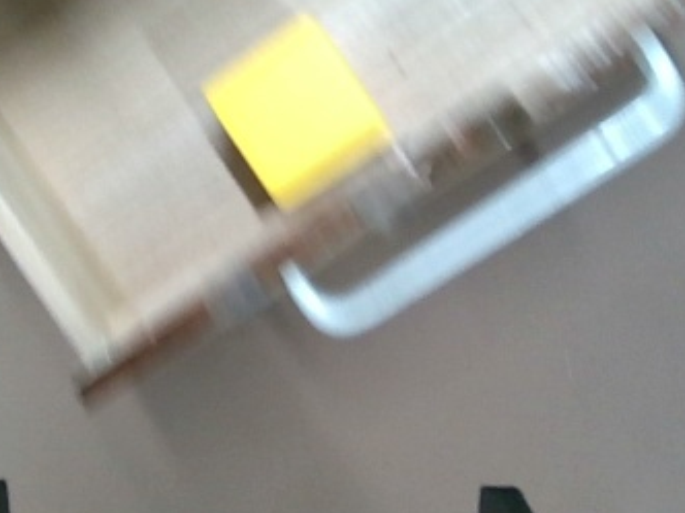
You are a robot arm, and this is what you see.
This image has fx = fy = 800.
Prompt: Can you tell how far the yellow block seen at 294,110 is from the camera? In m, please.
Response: About 0.283 m from the camera.

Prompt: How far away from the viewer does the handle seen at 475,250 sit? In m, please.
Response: Close to 0.304 m.

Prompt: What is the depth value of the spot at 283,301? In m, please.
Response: I'd say 0.462 m.

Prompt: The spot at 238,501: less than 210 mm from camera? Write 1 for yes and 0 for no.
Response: 0

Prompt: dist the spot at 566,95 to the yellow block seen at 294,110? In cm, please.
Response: It's about 9.3 cm.

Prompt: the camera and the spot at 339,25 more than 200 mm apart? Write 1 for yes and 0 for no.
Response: 1

